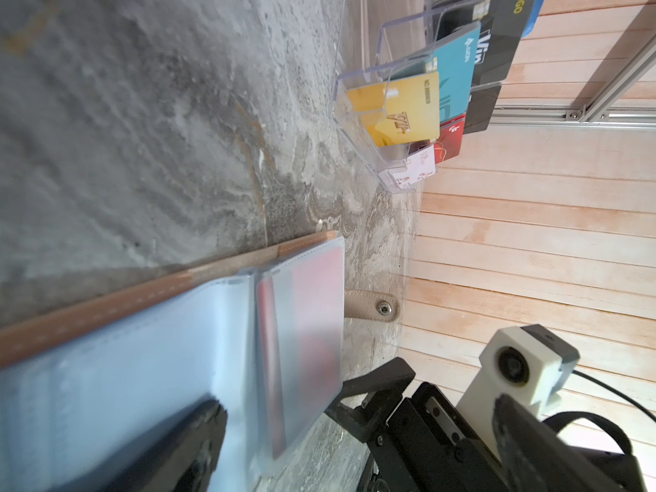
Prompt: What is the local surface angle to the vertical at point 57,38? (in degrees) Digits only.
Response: 90

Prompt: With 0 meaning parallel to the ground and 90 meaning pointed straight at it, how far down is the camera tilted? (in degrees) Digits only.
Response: 23

